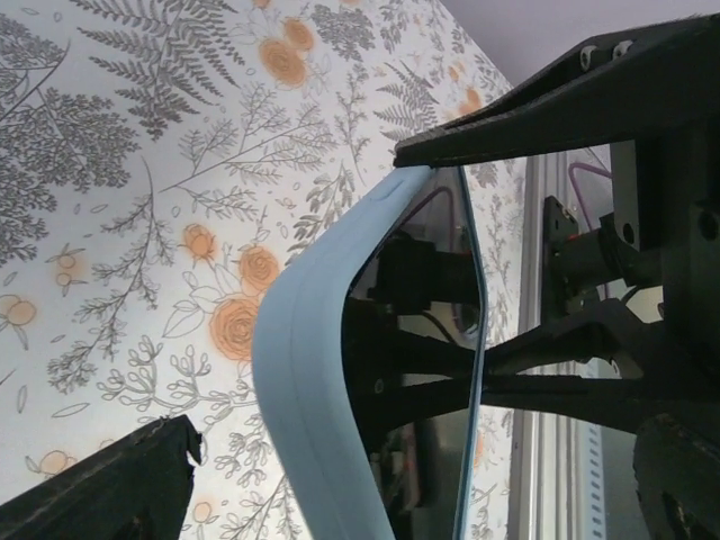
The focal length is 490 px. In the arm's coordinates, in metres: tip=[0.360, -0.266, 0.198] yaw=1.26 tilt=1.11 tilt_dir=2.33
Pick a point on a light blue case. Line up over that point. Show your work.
Light blue case: pixel (357, 506)
Where the gripper would land: (126, 483)
Error right in the picture ~ -0.014 m, ignoring height (the point only appears right of the landing spot because of the viewpoint)
Error up in the picture ~ -0.012 m
Picture right, in the arm's axes = (cos(yaw), sin(yaw)) = (cos(1.26), sin(1.26)) = (0.306, 0.952)
Picture up, in the arm's axes = (-sin(yaw), cos(yaw)) = (-0.952, 0.306)
Move = error right * picture right + error up * picture up = -0.014 * (0.306, 0.952) + (-0.012) * (-0.952, 0.306) = (0.007, -0.017) m
New position = tip + move = (0.360, -0.266) + (0.007, -0.017) = (0.367, -0.283) m
Length of the move = sqrt(0.007**2 + (-0.017)**2) = 0.018 m
Lined up to begin with (within 0.02 m)? 0.018 < 0.02, so yes
